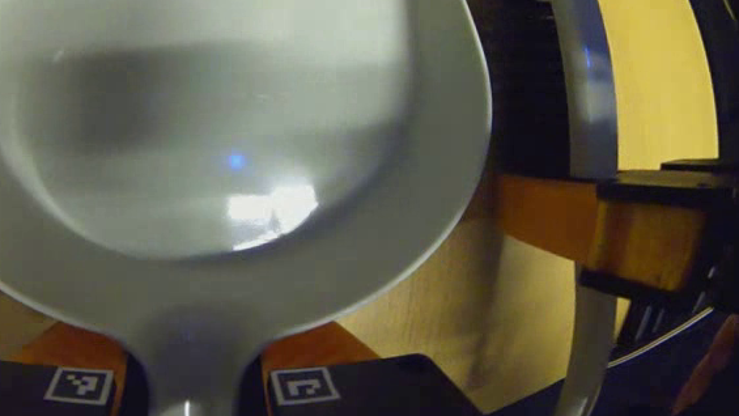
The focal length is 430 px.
Operator: Depth ordering question: pixel (427,9) in front of the grey dustpan at (196,111) relative to the camera? Reply YES or NO.
Robot: NO.
Operator: Tell me the distance between the camera and pixel (75,22).
Robot: 4.1 inches.
Operator: What distance is pixel (102,117) from the camera at?
Robot: 4.6 inches.
